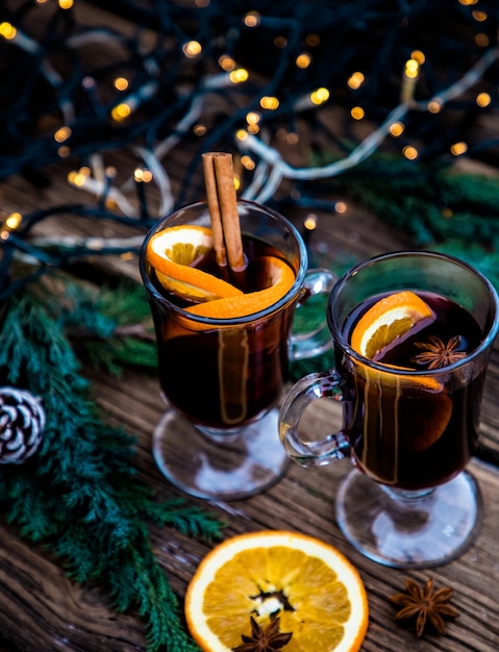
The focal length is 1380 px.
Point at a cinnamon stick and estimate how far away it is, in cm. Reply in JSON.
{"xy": [224, 209], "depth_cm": 64.4}
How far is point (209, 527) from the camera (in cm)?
68.2
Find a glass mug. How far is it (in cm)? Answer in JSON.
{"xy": [229, 367], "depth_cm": 64.7}
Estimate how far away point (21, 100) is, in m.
0.868
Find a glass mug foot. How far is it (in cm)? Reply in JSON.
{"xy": [409, 521], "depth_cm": 68.7}
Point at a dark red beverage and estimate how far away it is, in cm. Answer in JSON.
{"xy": [416, 404], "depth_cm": 60.6}
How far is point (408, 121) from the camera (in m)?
0.871
